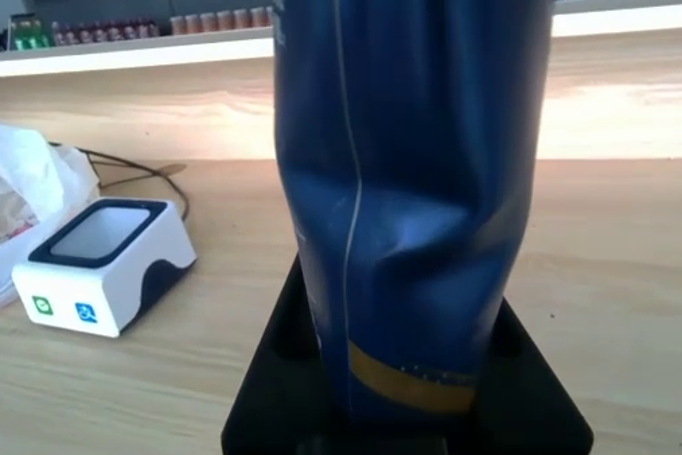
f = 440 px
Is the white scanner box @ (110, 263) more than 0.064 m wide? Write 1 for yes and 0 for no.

1

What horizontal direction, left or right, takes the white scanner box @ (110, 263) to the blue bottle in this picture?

right

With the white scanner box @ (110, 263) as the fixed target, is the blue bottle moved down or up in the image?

down

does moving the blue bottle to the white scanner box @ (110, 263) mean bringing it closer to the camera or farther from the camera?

farther

